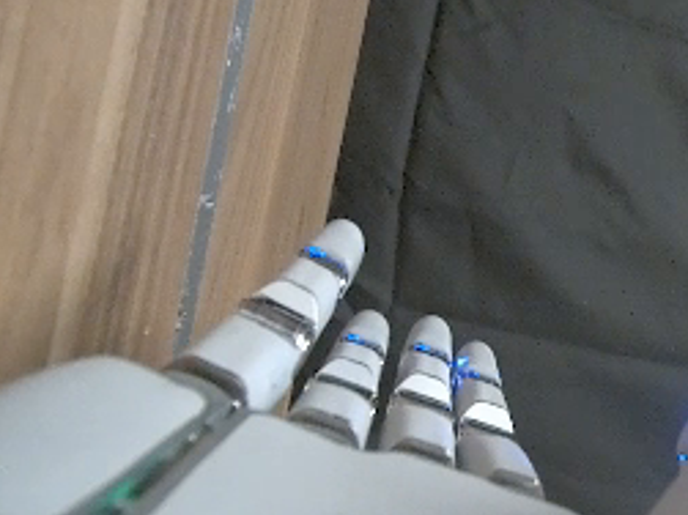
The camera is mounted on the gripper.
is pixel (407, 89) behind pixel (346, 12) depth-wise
Yes

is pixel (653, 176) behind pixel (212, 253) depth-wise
Yes

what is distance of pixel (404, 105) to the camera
55.2 centimetres

